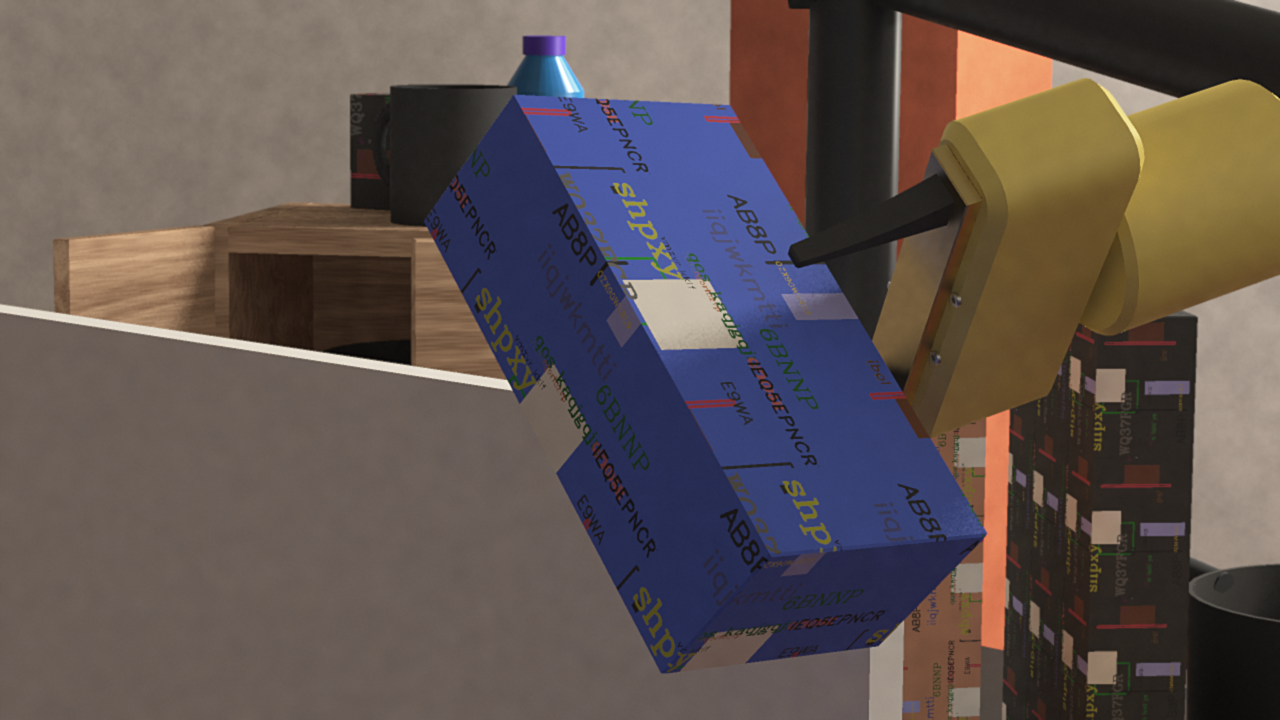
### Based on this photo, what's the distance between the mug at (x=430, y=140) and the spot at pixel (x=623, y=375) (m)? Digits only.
1.08

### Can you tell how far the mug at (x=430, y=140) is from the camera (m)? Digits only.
1.95

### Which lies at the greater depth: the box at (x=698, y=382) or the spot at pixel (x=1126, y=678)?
spot at pixel (x=1126, y=678)

